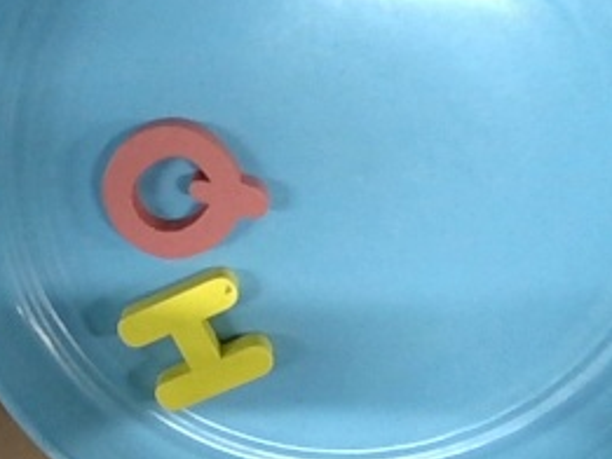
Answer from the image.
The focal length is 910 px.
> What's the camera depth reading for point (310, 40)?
The depth is 20.9 centimeters.
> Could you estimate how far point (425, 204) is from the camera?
Estimated at 22.4 centimeters.
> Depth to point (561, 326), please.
Its depth is about 23.7 centimeters.
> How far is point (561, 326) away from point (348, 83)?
Straight line: 8.2 centimeters.
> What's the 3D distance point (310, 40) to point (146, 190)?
Around 5.2 centimeters.
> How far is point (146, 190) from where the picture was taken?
Its depth is about 21.3 centimeters.
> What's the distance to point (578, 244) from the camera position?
Looks like 23.1 centimeters.
